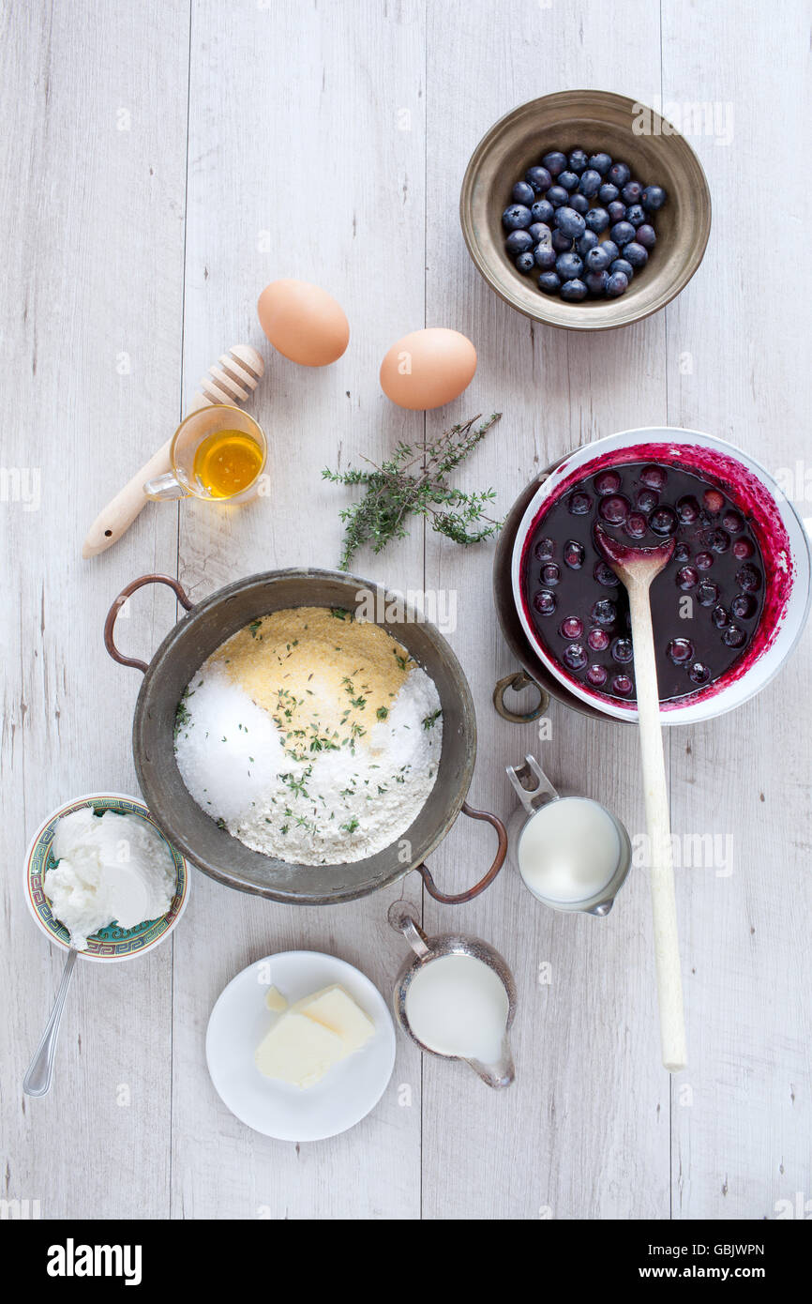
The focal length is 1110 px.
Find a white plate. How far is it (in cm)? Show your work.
Location: (281, 1097)
Edges: (244, 969), (346, 1129)
Apparent span = √((346 − 244)² + (1129 − 969)²) = 190 px
Real span ≈ 11.6 cm
Distance from the camera = focal length × real span ÷ apparent span = 1110 × 11.6 ÷ 190 = 67.8 cm
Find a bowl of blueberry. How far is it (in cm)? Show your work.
Location: (585, 210)
Edges: (465, 176), (705, 244)
Apparent span = √((705 − 465)² + (244 − 176)²) = 249 px
Real span ≈ 14.9 cm
Distance from the camera = focal length × real span ÷ apparent span = 1110 × 14.9 ÷ 249 = 66.4 cm
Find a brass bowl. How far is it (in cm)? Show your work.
Location: (593, 137)
Edges: (471, 163), (705, 241)
Apparent span = √((705 − 471)² + (241 − 163)²) = 247 px
Real span ≈ 14.8 cm
Distance from the camera = focal length × real span ÷ apparent span = 1110 × 14.8 ÷ 247 = 66.5 cm
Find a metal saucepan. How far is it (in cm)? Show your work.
Location: (230, 848)
Edges: (109, 613), (495, 875)
Apparent span = √((495 − 109)² + (875 − 613)²) = 467 px
Real span ≈ 25.6 cm
Distance from the camera = focal length × real span ÷ apparent span = 1110 × 25.6 ÷ 467 = 60.8 cm
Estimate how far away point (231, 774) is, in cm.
61.4
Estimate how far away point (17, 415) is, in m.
0.693
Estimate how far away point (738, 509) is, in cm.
63.4
